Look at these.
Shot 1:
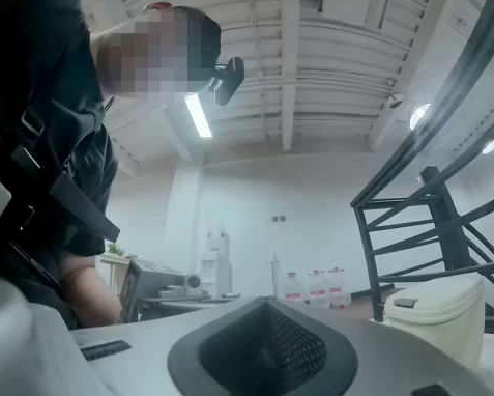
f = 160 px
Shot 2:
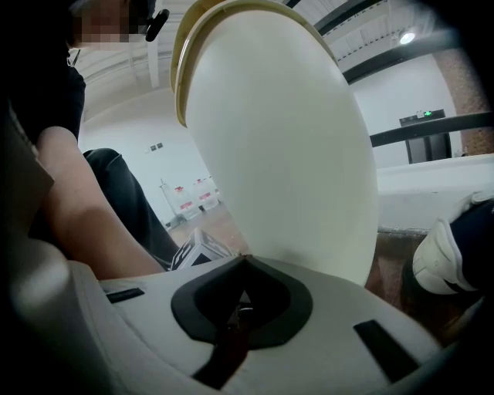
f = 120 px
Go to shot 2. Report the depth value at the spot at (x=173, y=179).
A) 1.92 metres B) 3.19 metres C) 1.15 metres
A

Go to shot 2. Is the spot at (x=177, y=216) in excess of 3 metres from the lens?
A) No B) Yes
A

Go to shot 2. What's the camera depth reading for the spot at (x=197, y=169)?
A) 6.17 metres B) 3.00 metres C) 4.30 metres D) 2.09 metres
D

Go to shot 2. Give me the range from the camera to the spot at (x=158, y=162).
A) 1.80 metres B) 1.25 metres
A

